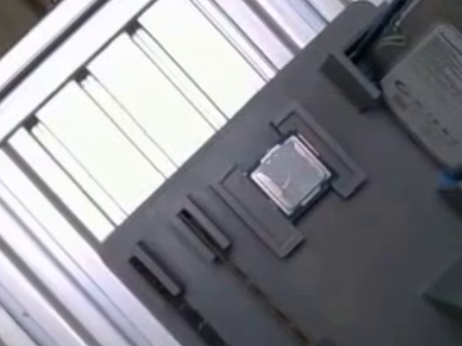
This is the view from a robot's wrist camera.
For my lab report, what is the width of the processor chip?
about 0.036 meters
Camera distance of the processor chip?
about 0.358 meters
